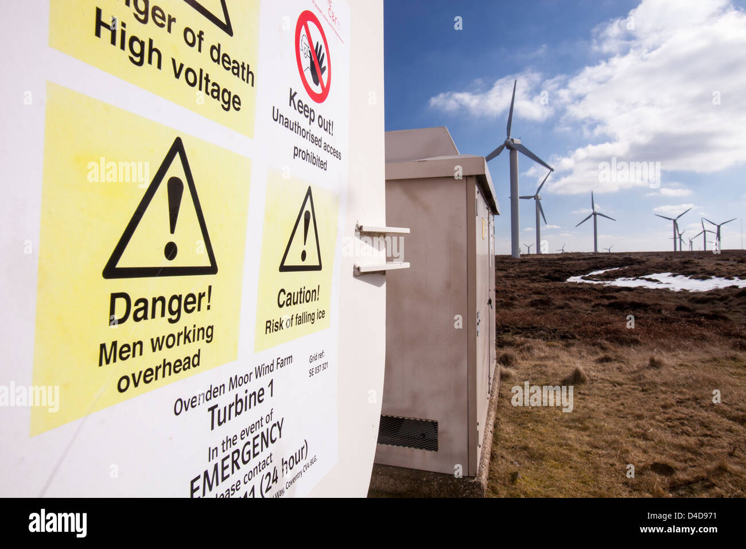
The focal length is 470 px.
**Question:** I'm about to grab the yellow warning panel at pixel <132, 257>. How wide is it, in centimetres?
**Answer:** I'd put it at 22.5 cm.

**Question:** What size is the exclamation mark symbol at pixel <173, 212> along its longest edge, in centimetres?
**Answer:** I'd say 7.4 cm.

